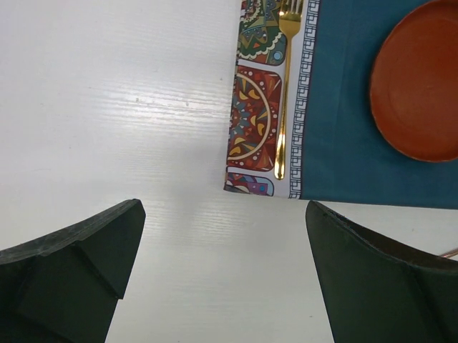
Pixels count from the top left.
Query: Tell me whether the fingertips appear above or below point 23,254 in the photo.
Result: Above
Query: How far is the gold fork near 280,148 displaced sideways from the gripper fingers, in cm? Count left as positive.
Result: -6
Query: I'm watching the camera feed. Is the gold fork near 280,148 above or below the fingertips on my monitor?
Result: Above
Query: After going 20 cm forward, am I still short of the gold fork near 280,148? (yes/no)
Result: No
